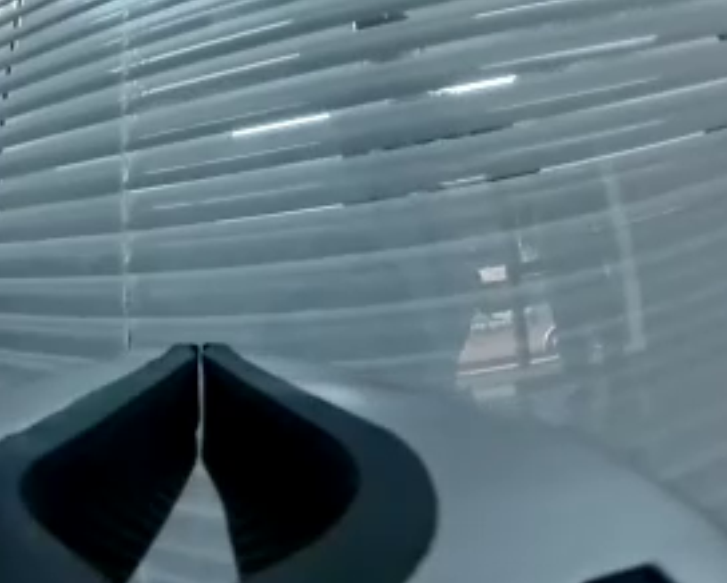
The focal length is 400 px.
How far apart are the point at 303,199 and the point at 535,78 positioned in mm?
121

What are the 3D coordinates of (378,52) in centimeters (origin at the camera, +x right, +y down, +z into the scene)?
(1.4, -11.0, 17.5)

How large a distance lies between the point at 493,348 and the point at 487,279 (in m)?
0.029

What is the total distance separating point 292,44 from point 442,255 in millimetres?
123

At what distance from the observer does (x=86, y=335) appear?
0.614 feet

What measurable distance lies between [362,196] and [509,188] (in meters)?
0.064

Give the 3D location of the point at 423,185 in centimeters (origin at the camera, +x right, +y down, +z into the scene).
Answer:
(2.7, -4.4, 18.0)

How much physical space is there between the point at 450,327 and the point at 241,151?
0.122 metres

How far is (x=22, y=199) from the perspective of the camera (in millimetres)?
182

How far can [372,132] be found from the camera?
0.179 m

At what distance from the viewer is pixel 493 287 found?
184 millimetres

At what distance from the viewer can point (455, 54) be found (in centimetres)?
17.6

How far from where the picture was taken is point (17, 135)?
0.179 meters

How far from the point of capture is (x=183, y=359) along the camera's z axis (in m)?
0.097

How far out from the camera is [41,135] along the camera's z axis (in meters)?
0.180

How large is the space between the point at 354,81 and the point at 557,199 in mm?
104

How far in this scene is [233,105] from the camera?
178mm

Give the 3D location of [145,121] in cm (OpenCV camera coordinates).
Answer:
(-11.3, -8.8, 18.1)
